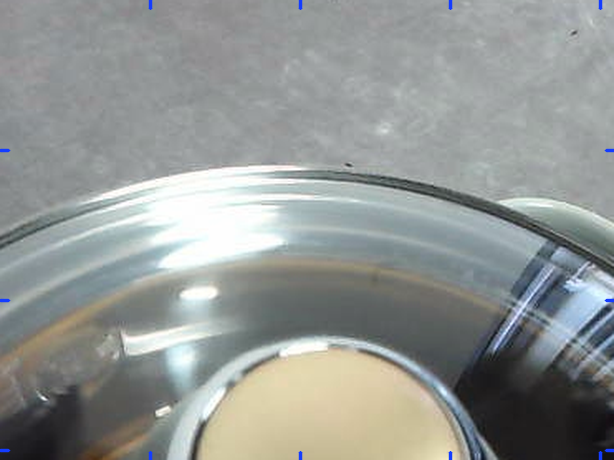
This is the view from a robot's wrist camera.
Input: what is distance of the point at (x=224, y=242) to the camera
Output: 221 mm
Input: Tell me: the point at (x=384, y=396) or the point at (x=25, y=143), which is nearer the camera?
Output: the point at (x=384, y=396)
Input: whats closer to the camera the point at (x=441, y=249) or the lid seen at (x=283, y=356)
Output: the lid seen at (x=283, y=356)
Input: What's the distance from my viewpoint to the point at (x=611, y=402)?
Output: 117 mm
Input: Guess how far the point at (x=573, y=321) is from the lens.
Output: 208 mm
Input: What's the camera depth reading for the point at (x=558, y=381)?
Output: 209 mm
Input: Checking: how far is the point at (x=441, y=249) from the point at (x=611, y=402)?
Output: 107 mm
